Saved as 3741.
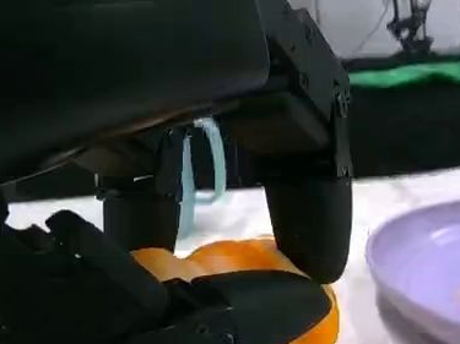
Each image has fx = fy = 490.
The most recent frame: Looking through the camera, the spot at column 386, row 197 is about 17.4 inches away.
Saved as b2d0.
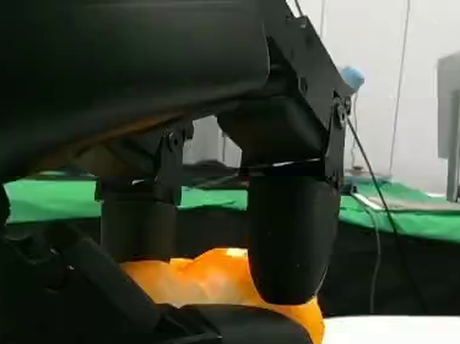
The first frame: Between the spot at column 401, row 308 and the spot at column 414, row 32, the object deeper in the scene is the spot at column 414, row 32.
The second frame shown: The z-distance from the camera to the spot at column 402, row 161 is 86.4 inches.
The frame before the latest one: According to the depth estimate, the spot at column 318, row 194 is 5.3 inches from the camera.
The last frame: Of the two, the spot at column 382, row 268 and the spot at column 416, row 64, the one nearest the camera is the spot at column 382, row 268.
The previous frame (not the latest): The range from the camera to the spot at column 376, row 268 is 8.5 inches.
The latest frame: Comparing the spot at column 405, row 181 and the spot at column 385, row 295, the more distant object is the spot at column 405, row 181.
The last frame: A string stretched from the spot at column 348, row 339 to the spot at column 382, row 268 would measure 14.9 inches.
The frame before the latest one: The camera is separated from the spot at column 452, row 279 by 9.7 inches.
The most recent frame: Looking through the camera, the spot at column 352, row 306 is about 32.3 inches away.
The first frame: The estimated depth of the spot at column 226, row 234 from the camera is 15.4 inches.
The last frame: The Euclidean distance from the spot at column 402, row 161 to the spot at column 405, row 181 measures 3.9 inches.
